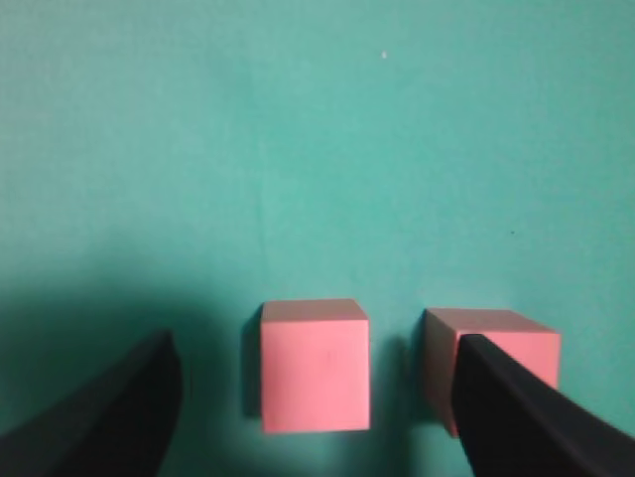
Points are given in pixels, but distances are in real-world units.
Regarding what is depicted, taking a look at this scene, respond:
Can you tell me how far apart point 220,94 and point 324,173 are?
42 millimetres

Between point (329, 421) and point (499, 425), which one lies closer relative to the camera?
point (499, 425)

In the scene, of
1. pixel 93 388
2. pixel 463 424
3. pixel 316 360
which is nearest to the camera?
pixel 93 388

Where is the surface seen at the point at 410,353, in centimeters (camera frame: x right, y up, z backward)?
(3.0, -4.4, -16.3)

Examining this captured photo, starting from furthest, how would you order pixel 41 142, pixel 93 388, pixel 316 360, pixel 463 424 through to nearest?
pixel 41 142
pixel 316 360
pixel 463 424
pixel 93 388

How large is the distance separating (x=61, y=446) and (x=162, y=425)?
0.037 metres

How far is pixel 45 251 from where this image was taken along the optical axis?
0.154 m

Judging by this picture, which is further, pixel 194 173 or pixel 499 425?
pixel 194 173

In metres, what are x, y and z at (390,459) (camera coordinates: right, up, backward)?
(0.024, -0.080, -0.164)

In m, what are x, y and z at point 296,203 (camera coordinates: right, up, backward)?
(-0.008, 0.006, -0.159)

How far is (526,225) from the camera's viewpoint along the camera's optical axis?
0.538 ft

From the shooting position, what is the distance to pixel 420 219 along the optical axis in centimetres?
16.2

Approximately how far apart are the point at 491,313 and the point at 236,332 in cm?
8.3

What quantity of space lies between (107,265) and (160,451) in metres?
0.069

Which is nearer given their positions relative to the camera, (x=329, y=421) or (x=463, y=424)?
(x=463, y=424)

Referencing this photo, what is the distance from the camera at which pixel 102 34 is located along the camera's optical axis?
15.4cm

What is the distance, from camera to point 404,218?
0.161m

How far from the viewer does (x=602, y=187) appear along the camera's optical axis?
0.166 metres

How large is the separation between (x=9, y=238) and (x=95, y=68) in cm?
5.9

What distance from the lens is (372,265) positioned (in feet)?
0.528

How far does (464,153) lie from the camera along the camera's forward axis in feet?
0.533

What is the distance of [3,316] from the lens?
0.155 meters
